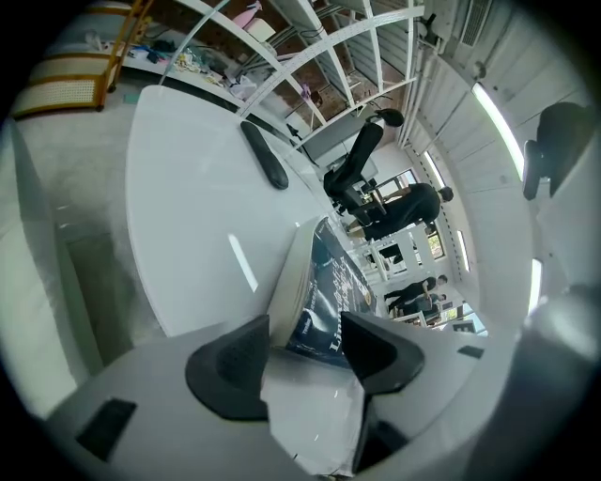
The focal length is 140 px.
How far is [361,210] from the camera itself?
3.856 ft

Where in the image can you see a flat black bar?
[265,154]

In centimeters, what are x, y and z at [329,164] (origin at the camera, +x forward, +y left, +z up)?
(271.2, -57.0, 161.1)

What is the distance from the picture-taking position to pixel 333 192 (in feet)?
3.954

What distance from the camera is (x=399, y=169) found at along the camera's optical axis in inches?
150.19

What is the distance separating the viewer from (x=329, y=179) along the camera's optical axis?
1.211 m

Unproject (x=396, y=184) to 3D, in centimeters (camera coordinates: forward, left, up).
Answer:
(409.4, -322.0, 195.4)

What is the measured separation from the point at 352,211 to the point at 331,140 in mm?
1840

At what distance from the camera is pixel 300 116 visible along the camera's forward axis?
1802 millimetres

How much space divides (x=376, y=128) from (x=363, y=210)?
0.660 meters

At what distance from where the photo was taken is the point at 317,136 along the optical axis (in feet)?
7.412

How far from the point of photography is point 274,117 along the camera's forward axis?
4.203 ft

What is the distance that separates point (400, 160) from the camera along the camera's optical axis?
368.5cm
